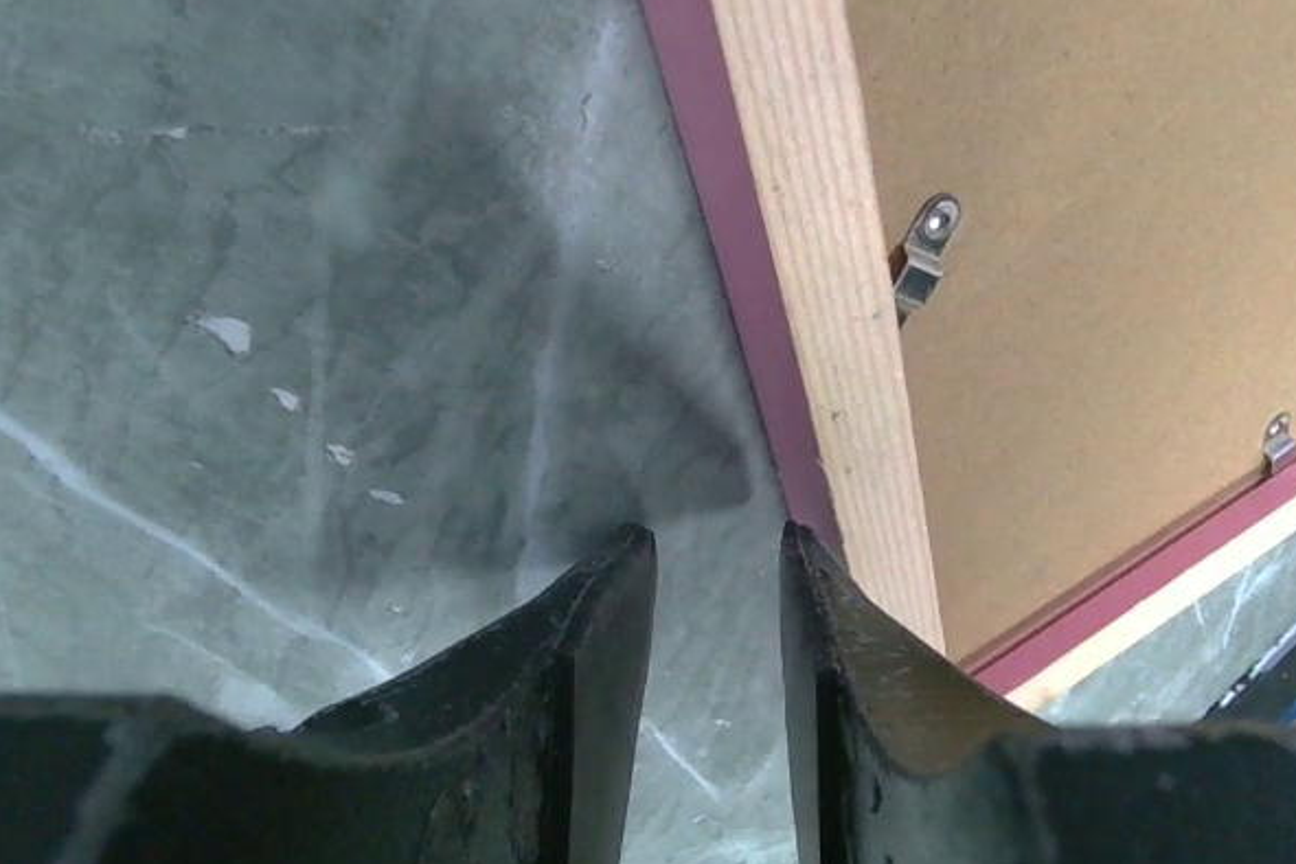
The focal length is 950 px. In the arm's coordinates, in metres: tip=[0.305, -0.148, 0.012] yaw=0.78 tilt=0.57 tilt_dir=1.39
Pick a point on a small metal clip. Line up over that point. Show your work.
Small metal clip: at (1275, 444)
Where the gripper would land: (691, 514)
Offset right in the picture ≈ 0.150 m
Offset up in the picture ≈ -0.029 m (measured in the arm's xy plane; from this camera angle, the point appears above the landing spot)
Picture right, in the arm's axes = (cos(yaw), sin(yaw)) = (cos(0.78), sin(0.78)) = (0.711, 0.703)
Picture up, in the arm's axes = (-sin(yaw), cos(yaw)) = (-0.703, 0.711)
Move = offset right × picture right + offset up × picture up = 0.150 × (0.711, 0.703) + (-0.029) × (-0.703, 0.711) = (0.127, 0.085) m
Target = tip + move = (0.305, -0.148) + (0.127, 0.085) = (0.432, -0.063) m
Distance to move = √(0.127² + 0.085²) = 0.153 m
Lined up already (within 0.02 m)? 0.153 ≥ 0.02, so no
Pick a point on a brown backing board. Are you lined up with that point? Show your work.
Brown backing board: at (1288, 119)
Where the gripper would land: (691, 514)
Offset right in the picture ≈ 0.116 m
Offset up in the picture ≈ 0.052 m
Picture right, in the arm's axes = (cos(yaw), sin(yaw)) = (cos(0.78), sin(0.78)) = (0.711, 0.703)
Picture up, in the arm's axes = (-sin(yaw), cos(yaw)) = (-0.703, 0.711)
Move = offset right × picture right + offset up × picture up = 0.116 × (0.711, 0.703) + 0.052 × (-0.703, 0.711) = (0.046, 0.119) m
Target = tip + move = (0.305, -0.148) + (0.046, 0.119) = (0.351, -0.029) m
Distance to move = √(0.046² + 0.119²) = 0.128 m
Lined up (within 0.02 m)? 0.128 ≥ 0.02, so no
